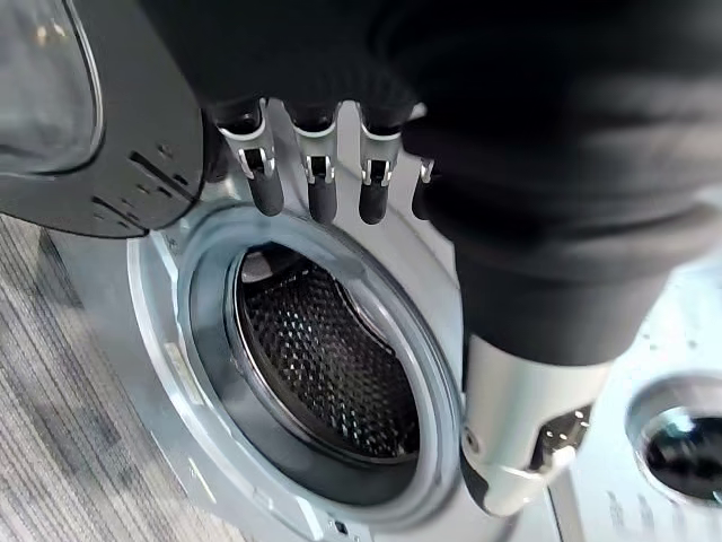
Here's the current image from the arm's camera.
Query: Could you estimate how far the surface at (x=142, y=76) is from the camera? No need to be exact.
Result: roughly 19 centimetres
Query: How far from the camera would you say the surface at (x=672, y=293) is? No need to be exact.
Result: roughly 17 centimetres
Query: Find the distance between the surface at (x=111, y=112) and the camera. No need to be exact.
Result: roughly 22 centimetres
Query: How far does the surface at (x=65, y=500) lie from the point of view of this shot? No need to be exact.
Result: roughly 53 centimetres
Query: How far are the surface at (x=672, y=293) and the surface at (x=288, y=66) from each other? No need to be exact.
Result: roughly 19 centimetres
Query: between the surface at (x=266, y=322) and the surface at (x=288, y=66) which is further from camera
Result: the surface at (x=266, y=322)
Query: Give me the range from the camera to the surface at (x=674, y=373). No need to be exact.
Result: roughly 17 centimetres
